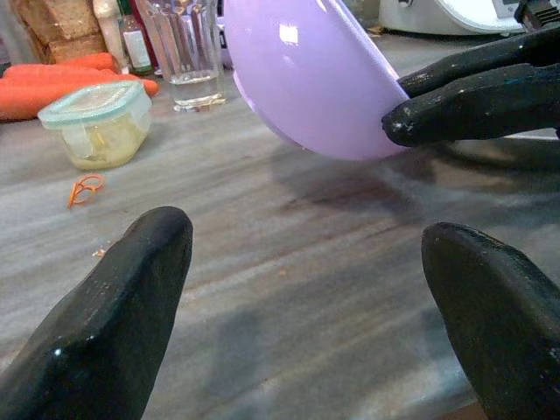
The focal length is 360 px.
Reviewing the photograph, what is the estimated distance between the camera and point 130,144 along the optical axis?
0.889ft

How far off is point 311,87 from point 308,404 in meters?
0.115

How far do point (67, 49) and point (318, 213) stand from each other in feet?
1.717

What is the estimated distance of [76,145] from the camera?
24.9 cm

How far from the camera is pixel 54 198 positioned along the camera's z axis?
24.0 centimetres

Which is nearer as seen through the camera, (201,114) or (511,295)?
(511,295)

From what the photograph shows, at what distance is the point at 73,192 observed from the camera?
9.37 inches

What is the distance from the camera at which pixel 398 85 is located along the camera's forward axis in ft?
0.457

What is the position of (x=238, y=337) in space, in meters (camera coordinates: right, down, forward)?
(-0.017, 0.047, 0.130)

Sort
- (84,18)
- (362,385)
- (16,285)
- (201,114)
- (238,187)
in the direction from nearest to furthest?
(362,385), (16,285), (238,187), (201,114), (84,18)

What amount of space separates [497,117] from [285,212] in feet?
0.352

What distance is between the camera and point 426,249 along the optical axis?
0.324 feet

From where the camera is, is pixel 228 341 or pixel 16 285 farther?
pixel 16 285

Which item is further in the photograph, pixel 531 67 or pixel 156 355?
pixel 531 67

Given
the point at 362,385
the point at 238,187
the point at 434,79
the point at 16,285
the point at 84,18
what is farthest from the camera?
the point at 84,18

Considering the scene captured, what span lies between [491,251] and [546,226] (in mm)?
115

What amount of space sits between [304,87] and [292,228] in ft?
0.229

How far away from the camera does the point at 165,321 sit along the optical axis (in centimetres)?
8.1

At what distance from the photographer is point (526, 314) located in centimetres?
6.2

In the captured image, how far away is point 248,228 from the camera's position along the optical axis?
185 mm

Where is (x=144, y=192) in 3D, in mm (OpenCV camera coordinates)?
(-91, -11, 233)

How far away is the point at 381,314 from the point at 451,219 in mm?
71

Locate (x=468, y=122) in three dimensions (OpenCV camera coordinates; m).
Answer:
(0.068, -0.032, 0.130)
